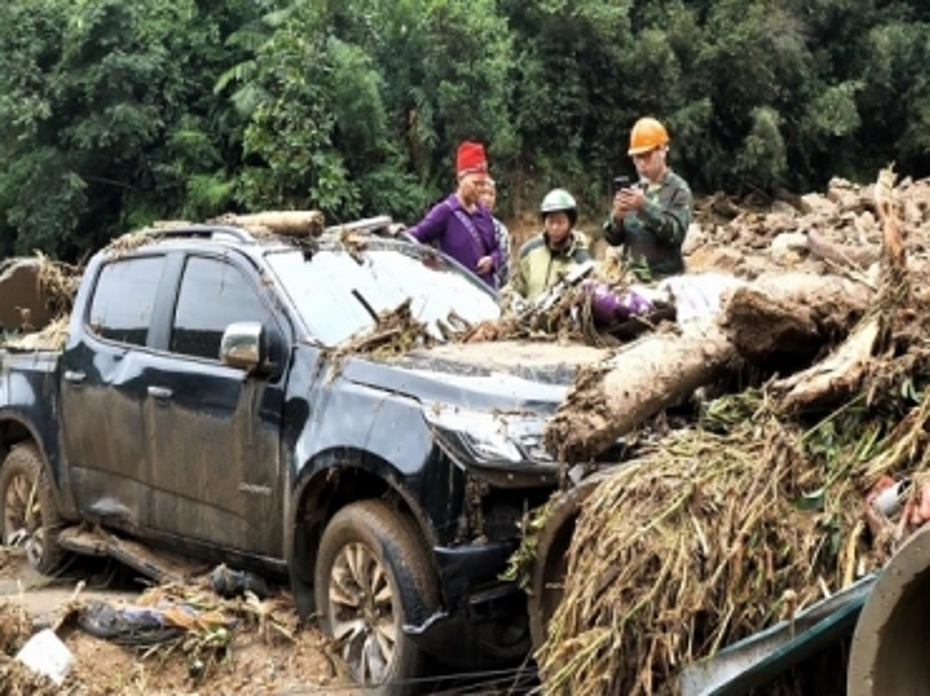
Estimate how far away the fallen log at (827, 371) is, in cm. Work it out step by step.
Edges: (779, 405), (880, 330)
Actual size ≈ 34.2 cm
Size in the image = √((880 − 779)² + (405 − 330)²) = 126 px
Focal length ≈ 1370 px
Depth = focal length × actual size ÷ size in the image = 1370 × 34.2 ÷ 126 = 371.9 cm
